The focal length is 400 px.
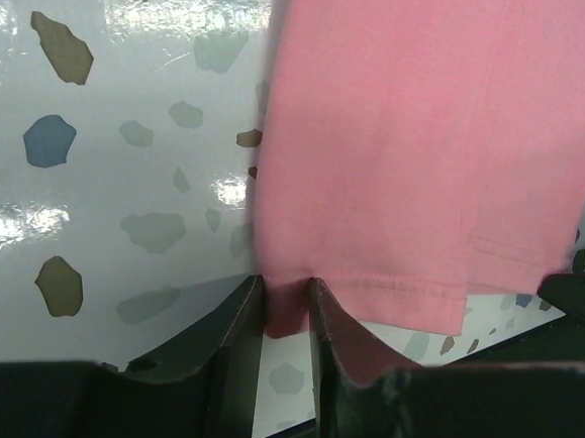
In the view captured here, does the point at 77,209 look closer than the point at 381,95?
Yes

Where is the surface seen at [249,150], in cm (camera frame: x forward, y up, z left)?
(13.8, 2.4, 1.5)

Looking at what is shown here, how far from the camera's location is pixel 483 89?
0.530 feet

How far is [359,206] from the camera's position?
0.15 metres

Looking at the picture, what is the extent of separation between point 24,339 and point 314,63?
0.13m

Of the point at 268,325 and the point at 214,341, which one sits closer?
the point at 214,341

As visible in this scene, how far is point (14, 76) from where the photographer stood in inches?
4.25

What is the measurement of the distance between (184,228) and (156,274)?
0.72 inches

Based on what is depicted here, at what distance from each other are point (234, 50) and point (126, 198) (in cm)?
5.9

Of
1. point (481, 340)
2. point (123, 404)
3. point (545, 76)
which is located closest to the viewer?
point (123, 404)

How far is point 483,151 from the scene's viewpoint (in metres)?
0.17

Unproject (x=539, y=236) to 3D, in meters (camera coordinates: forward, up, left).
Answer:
(0.200, -0.009, -0.129)

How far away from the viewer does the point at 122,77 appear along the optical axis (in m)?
0.12

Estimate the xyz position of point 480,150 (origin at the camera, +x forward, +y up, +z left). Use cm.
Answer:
(16.8, 3.0, -8.2)

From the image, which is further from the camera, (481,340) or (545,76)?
(481,340)

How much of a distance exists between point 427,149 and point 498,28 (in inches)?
2.33

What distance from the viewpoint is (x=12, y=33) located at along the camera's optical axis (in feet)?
0.35

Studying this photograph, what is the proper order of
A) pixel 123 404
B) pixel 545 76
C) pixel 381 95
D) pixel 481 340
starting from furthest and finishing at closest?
pixel 481 340 → pixel 545 76 → pixel 381 95 → pixel 123 404

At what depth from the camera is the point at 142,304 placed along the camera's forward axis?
137mm

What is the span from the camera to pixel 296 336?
0.542ft

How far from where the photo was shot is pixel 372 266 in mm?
157

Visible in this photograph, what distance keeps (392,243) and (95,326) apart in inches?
4.41

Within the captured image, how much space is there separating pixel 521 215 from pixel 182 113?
166mm
